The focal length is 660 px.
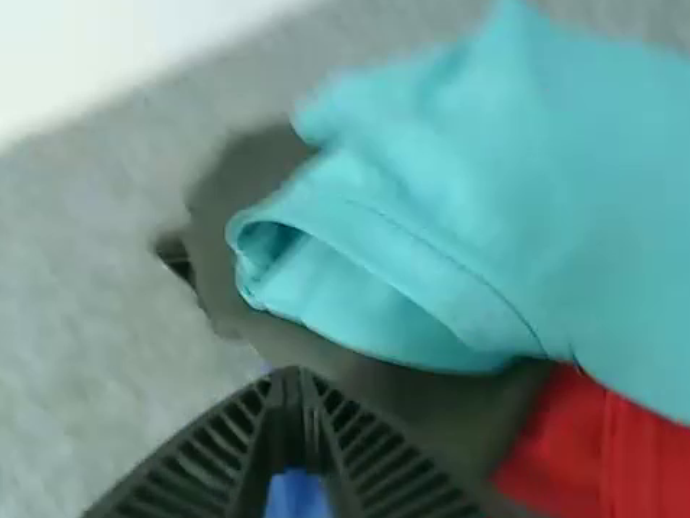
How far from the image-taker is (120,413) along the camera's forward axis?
0.282 meters

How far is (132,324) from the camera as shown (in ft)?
0.979

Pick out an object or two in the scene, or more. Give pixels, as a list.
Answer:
- dark olive shirt (239, 178)
- blue shirt (290, 494)

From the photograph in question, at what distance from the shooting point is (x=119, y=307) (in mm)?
302

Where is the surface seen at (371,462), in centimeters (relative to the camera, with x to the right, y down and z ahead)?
(0.4, 3.2, 10.2)

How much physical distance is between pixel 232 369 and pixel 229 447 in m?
0.185

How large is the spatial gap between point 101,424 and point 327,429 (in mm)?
203

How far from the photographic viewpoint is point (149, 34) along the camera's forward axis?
0.388m

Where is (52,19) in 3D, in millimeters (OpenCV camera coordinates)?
(-166, -136, 373)

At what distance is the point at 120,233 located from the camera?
12.71 inches

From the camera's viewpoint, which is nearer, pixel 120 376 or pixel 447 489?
pixel 447 489

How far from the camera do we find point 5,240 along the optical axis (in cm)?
33.0

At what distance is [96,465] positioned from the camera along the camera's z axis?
0.906 feet

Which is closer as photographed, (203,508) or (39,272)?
(203,508)

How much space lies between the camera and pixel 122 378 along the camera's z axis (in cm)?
28.9

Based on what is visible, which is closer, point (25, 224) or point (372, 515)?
point (372, 515)

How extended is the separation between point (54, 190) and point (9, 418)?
0.391 feet
